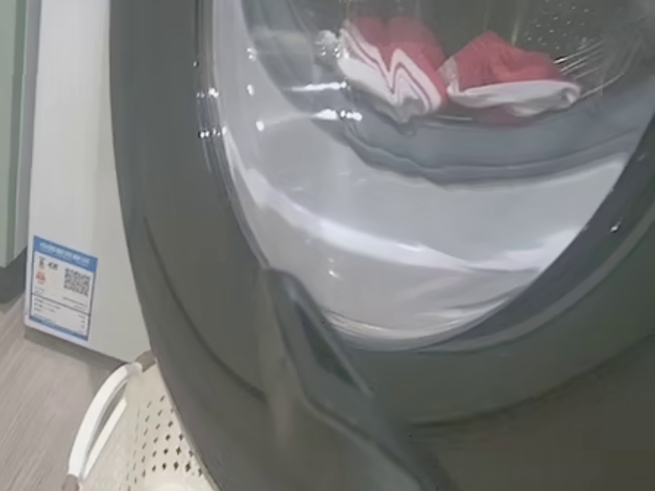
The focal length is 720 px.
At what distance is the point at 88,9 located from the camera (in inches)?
20.61

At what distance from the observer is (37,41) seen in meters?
0.556

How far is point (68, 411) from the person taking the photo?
68.7cm

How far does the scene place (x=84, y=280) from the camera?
669 mm

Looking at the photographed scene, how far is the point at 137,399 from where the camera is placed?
1.868ft

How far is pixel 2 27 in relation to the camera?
553mm
